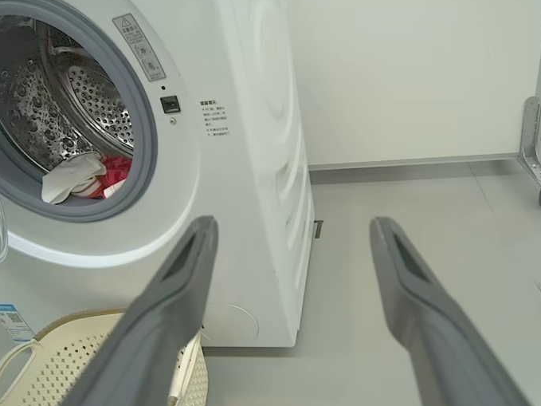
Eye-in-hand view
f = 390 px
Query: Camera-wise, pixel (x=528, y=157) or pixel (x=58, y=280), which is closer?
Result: Between pixel (x=528, y=157) and pixel (x=58, y=280), the one that comes first in depth is pixel (x=58, y=280).
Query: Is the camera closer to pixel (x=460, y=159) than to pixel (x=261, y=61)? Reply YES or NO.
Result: NO.
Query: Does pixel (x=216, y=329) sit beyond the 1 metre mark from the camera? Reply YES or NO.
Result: NO.
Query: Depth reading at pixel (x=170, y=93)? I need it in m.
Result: Pixel (x=170, y=93) is at a depth of 0.451 metres.
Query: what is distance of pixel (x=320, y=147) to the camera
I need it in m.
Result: Along the camera's viewing axis, pixel (x=320, y=147) is 1.088 metres out.
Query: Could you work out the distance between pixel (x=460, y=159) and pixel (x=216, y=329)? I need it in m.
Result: As the crow flies, pixel (x=460, y=159) to pixel (x=216, y=329) is 0.785 metres.
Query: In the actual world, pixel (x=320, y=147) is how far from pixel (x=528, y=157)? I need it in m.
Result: Measured in 3D, the distance from pixel (x=320, y=147) to pixel (x=528, y=157) is 0.533 metres.
